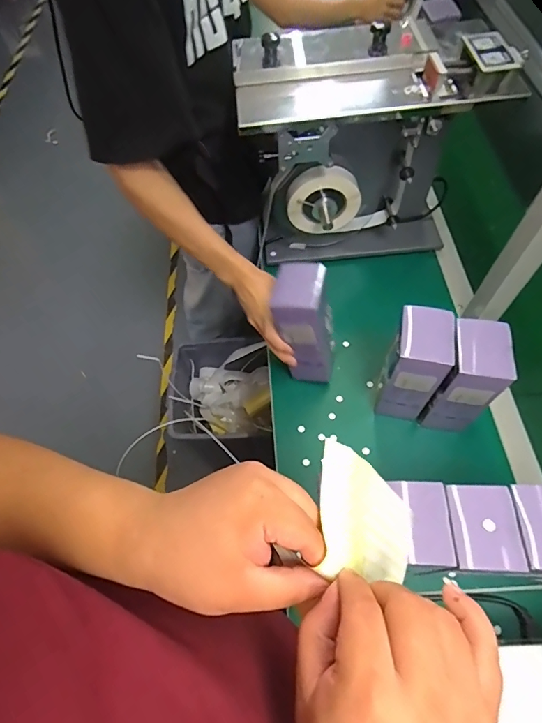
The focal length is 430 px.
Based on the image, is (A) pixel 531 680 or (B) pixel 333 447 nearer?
(B) pixel 333 447

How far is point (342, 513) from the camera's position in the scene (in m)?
0.29

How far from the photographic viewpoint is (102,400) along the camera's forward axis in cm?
214.5

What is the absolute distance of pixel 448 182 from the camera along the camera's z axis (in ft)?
2.85

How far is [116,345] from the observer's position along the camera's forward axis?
79.68 inches

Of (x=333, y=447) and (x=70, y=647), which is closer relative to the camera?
(x=70, y=647)

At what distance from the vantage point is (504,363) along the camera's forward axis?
52.7 centimetres

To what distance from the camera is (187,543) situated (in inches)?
10.06

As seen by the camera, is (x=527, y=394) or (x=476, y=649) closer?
(x=476, y=649)

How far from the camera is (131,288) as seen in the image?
6.166 feet

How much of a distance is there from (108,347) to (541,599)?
1874mm

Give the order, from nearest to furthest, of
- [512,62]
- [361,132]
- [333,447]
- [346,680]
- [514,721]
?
1. [346,680]
2. [333,447]
3. [514,721]
4. [512,62]
5. [361,132]

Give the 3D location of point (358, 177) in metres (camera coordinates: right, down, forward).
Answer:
(0.158, -0.332, 0.765)

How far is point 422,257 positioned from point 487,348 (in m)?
0.36

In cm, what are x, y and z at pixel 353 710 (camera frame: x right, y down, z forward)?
(3.6, 15.4, 19.8)

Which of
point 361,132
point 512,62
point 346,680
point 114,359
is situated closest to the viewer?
point 346,680

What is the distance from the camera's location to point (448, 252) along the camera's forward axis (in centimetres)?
84.3

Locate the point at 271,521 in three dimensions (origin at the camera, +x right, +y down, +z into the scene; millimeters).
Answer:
(0, 94, 257)

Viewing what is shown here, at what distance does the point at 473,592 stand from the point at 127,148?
76.5 centimetres

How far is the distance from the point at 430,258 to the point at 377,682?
77.3 cm

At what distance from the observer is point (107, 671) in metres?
0.22

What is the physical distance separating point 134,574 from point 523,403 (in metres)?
0.66

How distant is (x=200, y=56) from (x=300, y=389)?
1.757 feet
